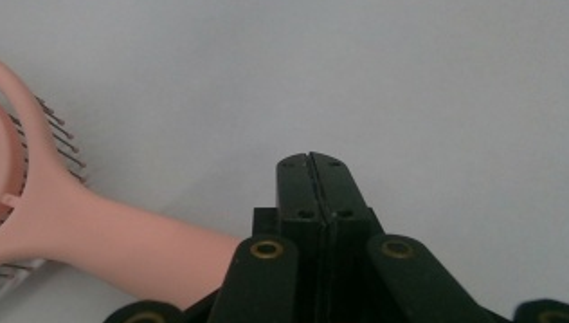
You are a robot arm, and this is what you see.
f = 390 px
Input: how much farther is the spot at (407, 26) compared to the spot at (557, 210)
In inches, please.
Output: 1.2 inches
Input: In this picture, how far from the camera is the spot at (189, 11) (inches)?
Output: 6.5 inches
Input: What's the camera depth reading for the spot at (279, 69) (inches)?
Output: 6.1 inches
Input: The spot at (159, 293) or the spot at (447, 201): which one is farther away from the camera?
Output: the spot at (447, 201)
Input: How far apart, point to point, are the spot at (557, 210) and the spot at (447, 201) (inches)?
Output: 1.5 inches
